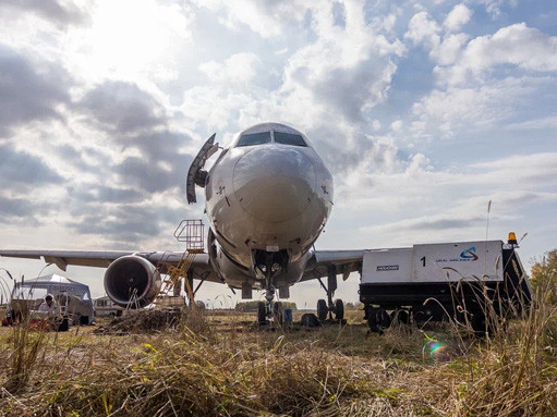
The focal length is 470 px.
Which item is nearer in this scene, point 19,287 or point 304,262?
point 19,287

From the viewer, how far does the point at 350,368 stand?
9.71ft

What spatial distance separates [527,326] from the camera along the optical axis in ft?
7.49

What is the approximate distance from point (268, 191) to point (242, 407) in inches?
250

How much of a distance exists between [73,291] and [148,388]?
15.1 meters

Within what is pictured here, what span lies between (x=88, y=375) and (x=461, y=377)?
1.82m

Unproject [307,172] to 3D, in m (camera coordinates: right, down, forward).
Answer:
(0.53, -0.65, 8.71)

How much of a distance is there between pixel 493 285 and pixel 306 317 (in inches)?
156

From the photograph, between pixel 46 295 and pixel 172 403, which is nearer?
pixel 172 403

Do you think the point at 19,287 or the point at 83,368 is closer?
the point at 83,368

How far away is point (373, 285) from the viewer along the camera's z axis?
8.71 metres

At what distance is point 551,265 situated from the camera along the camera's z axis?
4572mm

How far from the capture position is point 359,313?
30594mm

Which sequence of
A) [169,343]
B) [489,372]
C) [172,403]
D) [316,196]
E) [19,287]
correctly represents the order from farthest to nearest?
[316,196] > [19,287] > [169,343] > [489,372] > [172,403]

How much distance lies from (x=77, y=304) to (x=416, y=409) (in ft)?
49.8

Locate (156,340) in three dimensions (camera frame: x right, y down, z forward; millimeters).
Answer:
(-768, 829, 2934)

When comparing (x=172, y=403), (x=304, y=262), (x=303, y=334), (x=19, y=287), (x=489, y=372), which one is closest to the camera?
(x=172, y=403)

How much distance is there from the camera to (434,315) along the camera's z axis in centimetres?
804

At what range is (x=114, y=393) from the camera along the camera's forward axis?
6.42 feet

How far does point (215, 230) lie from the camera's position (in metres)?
10.5

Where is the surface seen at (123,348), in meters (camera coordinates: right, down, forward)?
(-1.04, 0.94, 3.12)

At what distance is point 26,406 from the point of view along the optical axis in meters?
1.95

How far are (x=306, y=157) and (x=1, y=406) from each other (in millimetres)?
7565
